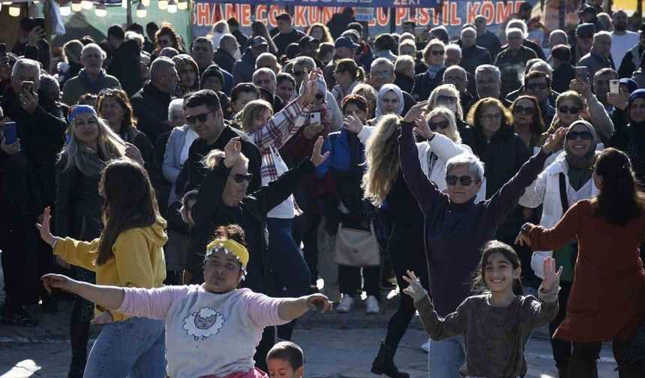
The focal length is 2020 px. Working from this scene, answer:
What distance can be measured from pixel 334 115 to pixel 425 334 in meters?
3.37

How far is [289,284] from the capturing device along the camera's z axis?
43.3 feet

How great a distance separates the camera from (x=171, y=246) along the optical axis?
16.0 meters

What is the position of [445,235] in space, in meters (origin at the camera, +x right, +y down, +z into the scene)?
(0.69, 0.26, 11.30)

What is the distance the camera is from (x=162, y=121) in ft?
59.1

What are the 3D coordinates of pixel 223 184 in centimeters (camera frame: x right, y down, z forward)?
(-55, -2, 1121)

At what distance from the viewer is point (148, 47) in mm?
29306

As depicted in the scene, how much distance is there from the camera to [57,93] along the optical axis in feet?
59.2

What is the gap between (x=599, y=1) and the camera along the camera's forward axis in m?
35.7

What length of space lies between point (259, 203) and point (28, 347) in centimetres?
414

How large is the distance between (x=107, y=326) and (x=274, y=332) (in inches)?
88.4

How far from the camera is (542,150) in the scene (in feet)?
37.4

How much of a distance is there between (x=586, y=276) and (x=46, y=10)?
14081 millimetres

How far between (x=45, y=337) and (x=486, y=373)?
644 centimetres

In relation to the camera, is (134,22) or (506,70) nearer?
(506,70)

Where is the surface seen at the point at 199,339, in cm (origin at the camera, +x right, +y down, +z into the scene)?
(-54, 66, 889)

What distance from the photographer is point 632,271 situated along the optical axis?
459 inches

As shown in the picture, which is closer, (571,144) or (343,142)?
(571,144)

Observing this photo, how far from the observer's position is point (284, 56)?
27733mm

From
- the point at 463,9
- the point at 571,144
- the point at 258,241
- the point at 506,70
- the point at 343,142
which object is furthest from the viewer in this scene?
the point at 463,9

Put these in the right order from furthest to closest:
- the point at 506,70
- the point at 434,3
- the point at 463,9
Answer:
the point at 463,9 → the point at 434,3 → the point at 506,70

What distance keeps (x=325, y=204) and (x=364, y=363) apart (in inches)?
120

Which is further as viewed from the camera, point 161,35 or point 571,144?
point 161,35
